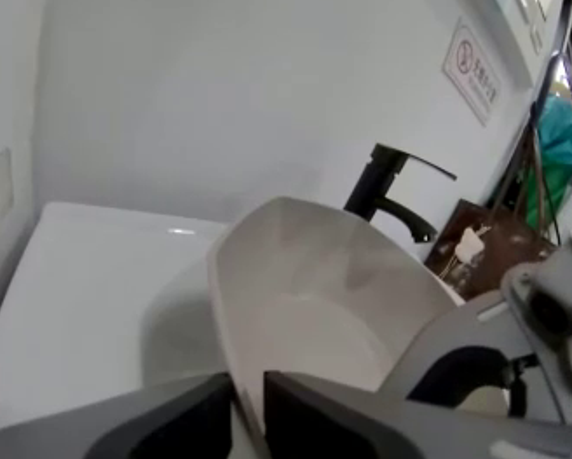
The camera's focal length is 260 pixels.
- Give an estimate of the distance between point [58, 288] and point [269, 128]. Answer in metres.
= 0.285
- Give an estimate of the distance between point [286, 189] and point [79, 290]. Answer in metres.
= 0.293
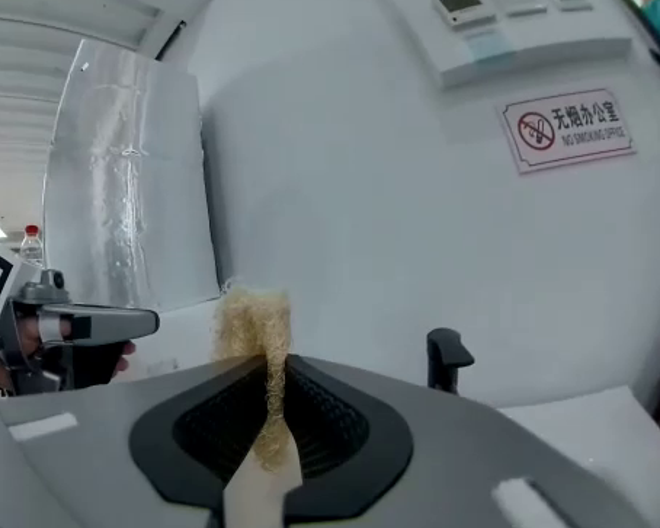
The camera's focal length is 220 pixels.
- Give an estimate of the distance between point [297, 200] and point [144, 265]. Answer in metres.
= 0.339
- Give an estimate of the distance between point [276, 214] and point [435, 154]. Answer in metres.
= 0.332
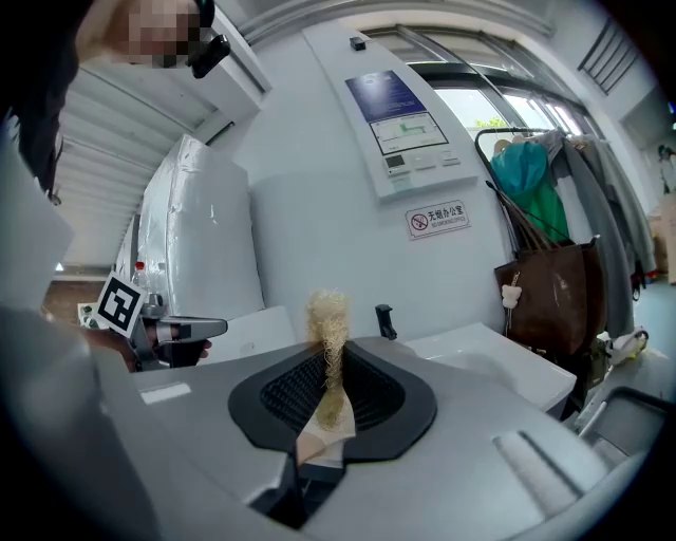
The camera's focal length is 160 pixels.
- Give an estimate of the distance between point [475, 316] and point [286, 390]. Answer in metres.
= 0.687
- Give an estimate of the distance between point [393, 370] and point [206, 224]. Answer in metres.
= 0.609
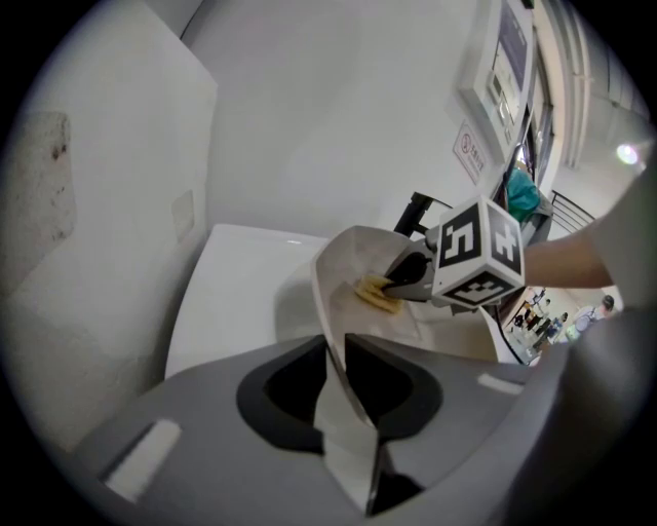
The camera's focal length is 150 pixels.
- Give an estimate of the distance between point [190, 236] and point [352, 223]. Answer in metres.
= 0.318
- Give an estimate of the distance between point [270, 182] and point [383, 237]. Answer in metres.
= 0.224
